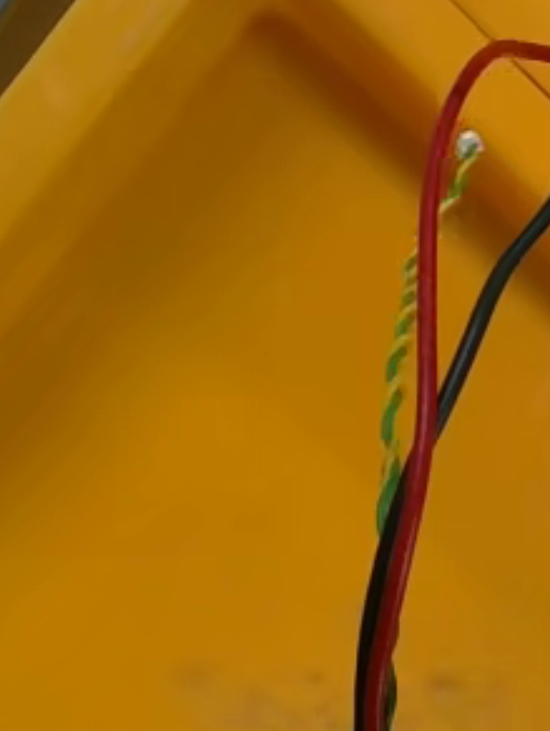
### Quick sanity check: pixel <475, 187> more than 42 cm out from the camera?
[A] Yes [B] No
[B] No

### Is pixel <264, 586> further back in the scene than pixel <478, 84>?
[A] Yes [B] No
[A] Yes

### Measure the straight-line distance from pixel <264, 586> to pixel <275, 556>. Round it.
1 cm

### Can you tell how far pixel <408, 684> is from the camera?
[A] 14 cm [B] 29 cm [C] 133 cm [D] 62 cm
[B] 29 cm

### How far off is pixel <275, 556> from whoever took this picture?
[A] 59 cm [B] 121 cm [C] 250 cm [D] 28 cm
[D] 28 cm

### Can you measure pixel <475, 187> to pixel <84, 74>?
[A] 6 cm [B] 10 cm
[B] 10 cm

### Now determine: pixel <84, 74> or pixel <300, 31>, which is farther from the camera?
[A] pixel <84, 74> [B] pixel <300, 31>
[B] pixel <300, 31>

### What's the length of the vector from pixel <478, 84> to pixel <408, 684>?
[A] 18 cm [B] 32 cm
[A] 18 cm

